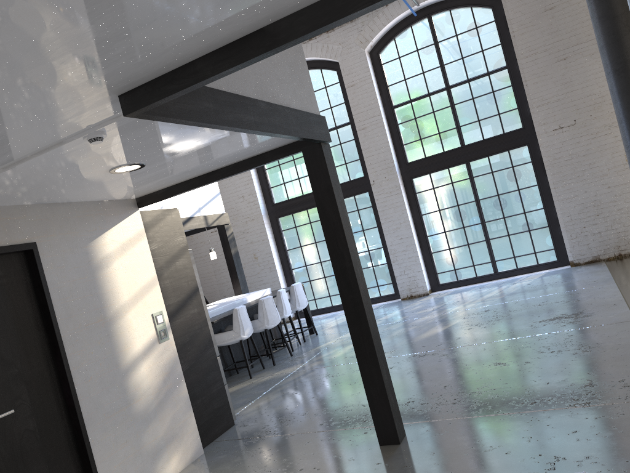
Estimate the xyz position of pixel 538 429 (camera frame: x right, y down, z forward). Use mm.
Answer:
(1436, 1184, 3503)

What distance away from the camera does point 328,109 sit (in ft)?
35.9

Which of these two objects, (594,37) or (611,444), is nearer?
(611,444)

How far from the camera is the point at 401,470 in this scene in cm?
343

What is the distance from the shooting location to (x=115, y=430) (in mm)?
3970

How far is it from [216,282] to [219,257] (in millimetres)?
579

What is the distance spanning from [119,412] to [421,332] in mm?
4258

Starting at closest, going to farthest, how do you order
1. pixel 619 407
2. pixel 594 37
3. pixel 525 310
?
pixel 619 407
pixel 525 310
pixel 594 37

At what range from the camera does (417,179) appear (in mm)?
10393

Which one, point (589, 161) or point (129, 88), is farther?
point (589, 161)

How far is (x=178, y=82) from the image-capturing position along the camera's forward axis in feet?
6.61

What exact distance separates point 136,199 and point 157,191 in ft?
0.79

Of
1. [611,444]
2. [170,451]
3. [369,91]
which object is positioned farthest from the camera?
[369,91]

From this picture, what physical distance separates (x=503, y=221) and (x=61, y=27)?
9298 mm

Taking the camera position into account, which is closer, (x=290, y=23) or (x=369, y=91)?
(x=290, y=23)

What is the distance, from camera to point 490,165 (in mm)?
9811

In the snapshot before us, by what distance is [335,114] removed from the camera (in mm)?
10904

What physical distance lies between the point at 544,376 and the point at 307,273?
745 centimetres

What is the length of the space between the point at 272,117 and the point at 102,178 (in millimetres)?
1229

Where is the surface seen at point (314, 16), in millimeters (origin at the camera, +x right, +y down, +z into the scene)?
(-3, -740, 1772)

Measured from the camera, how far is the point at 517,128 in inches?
377

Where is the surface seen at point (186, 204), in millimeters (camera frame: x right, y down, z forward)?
(-2024, -643, 8609)

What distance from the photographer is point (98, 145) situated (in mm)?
2762
